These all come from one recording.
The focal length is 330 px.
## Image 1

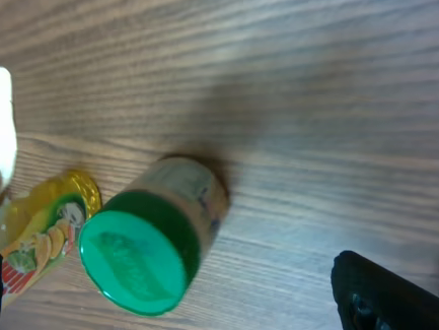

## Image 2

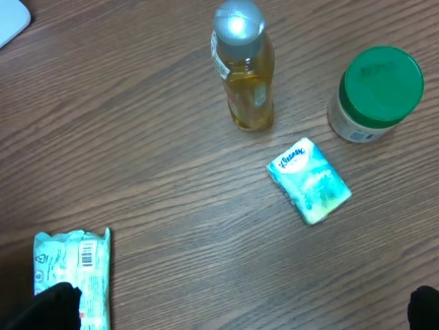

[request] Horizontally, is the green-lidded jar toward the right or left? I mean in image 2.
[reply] right
